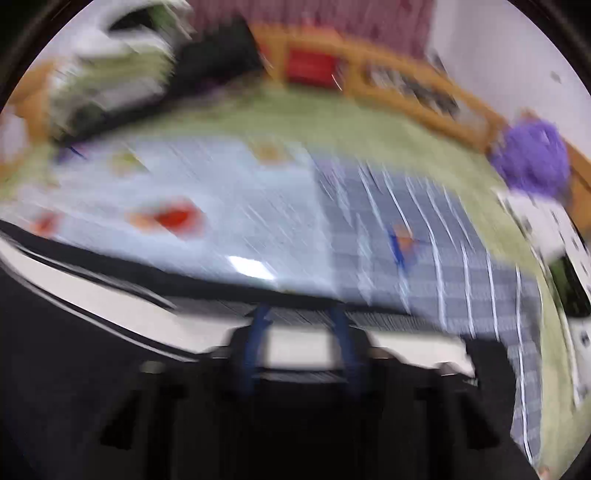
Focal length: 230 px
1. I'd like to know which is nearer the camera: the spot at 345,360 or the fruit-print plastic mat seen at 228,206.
The spot at 345,360.
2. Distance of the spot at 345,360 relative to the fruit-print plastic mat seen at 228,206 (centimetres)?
22 cm.
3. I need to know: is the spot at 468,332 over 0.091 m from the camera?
Yep.
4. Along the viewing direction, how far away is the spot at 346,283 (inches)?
8 in.
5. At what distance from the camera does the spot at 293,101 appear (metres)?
0.60 m.
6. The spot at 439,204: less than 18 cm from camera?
Nope.
